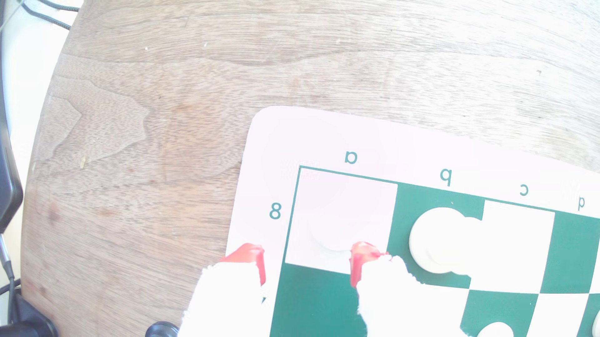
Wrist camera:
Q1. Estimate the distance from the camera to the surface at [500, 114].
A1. 0.146 metres

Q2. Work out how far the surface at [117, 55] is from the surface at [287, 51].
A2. 0.089 metres

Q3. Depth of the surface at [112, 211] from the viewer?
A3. 0.152 metres

